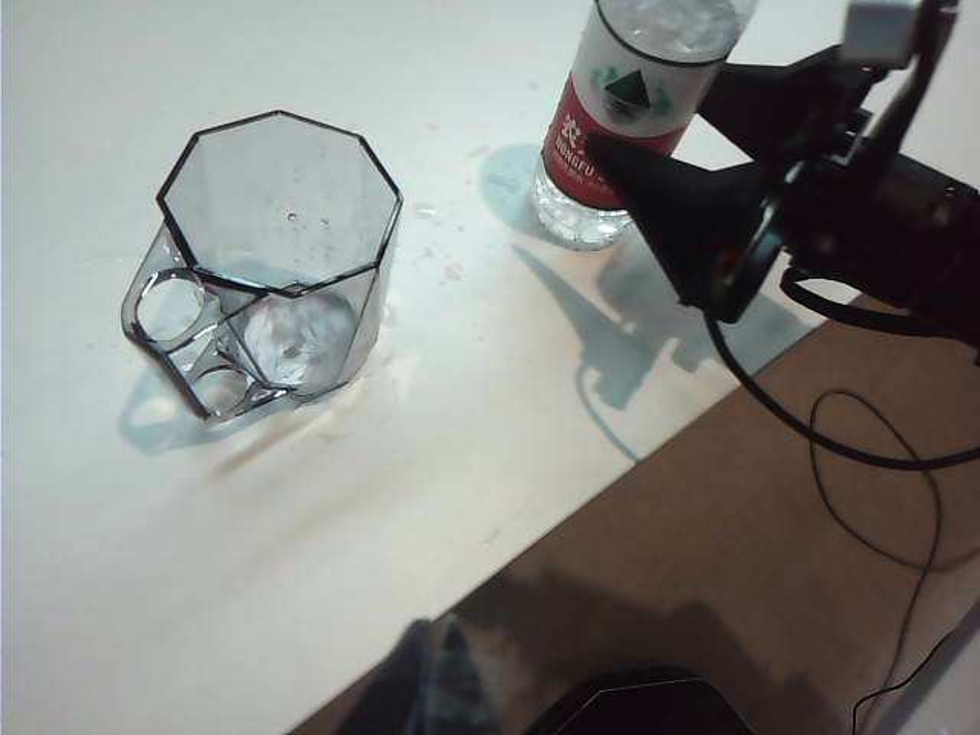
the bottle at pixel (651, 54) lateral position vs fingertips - right 3 inches
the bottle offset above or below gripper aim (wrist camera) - up 2 inches
